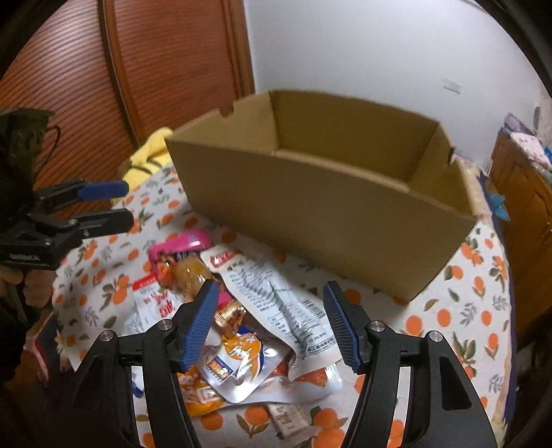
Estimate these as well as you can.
Find the distance between the wooden slatted door at [138, 68] and the camera. Measure in centimeters. No need to be exact. Reply in plain English. Somewhere near 53 cm.
Which has the larger distance to the camera, the large silver pouch at [276, 303] or the point at [166, 103]? Reply in plain English. I think the point at [166, 103].
Could you estimate how far the point at [352, 269] is from the camera? Measure in centimeters. No need to be exact. Reply in plain English. About 19 cm from the camera.
From the viewpoint of this shot, is the orange pouch at [235, 358] under 30 cm away? (yes/no) Yes.
What depth would a depth sensor at the camera report for the point at [153, 225]? Measure in centimeters. No need to be exact. Reply in plain English. 29 cm, roughly.
